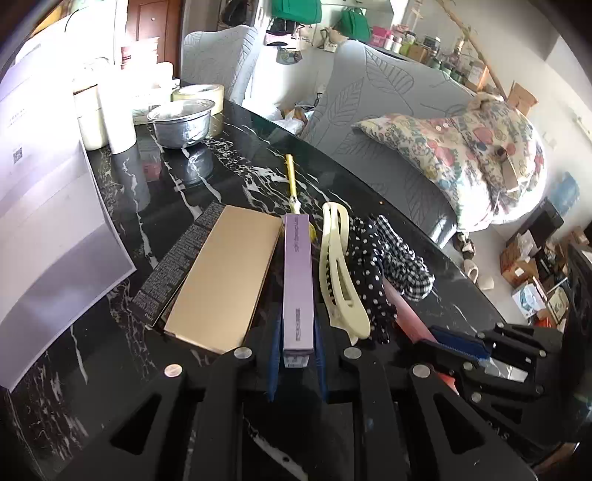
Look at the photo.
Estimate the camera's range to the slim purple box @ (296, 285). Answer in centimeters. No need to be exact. Approximately 12 cm.
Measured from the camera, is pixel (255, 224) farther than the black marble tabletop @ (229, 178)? No.
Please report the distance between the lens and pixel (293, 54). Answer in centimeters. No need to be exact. Approximately 142 cm.
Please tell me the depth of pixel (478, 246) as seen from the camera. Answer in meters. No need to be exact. Approximately 1.42 m.
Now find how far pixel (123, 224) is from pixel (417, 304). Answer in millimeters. Approximately 292 mm.
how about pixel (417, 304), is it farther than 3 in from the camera Yes.
